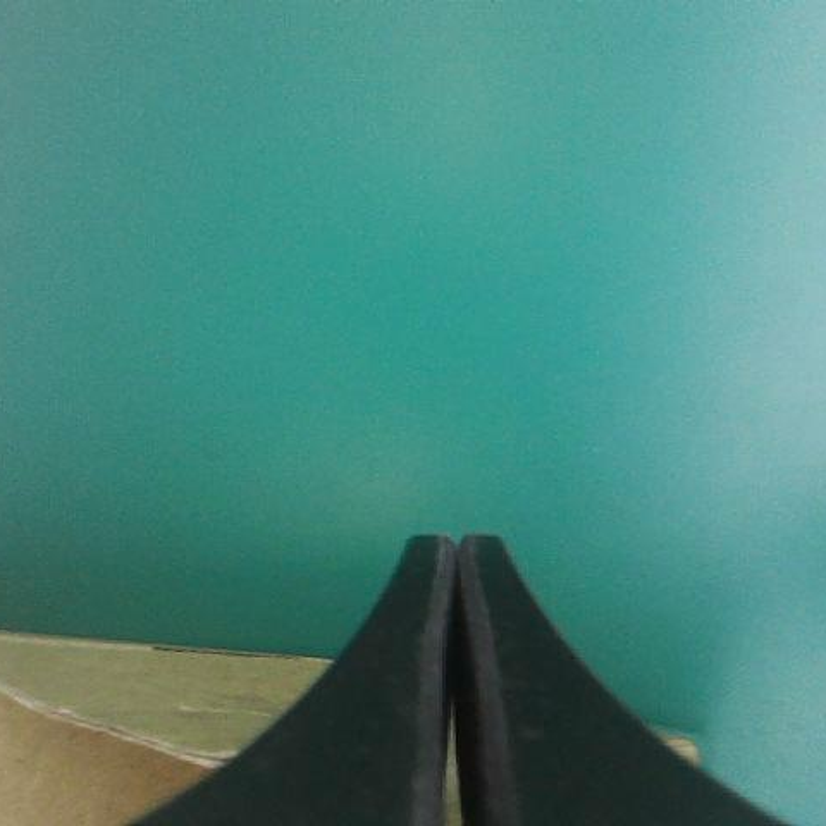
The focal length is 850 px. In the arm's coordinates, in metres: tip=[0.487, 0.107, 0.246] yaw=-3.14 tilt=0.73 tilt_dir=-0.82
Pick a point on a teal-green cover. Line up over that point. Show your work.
Teal-green cover: pixel (281, 288)
Spot straight below the gripper: (724, 549)
Offset right in the picture ≈ -0.183 m
Offset up in the picture ≈ 0.102 m
Picture right, in the arm's axes = (cos(yaw), sin(yaw)) = (cos(-3.14), sin(-3.14)) = (-1.000, -0.002)
Picture up, in the arm's axes = (-sin(yaw), cos(yaw)) = (0.002, -1.000)
Move = offset right × picture right + offset up × picture up = -0.183 × (-1.000, -0.002) + 0.102 × (0.002, -1.000) = (0.183, -0.102) m
Target = tip + move = (0.487, 0.107) + (0.183, -0.102) = (0.670, 0.005) m
Distance to move = √(0.183² + (-0.102)²) = 0.210 m
Lined up already (within 0.02 m)? 0.210 ≥ 0.02, so no
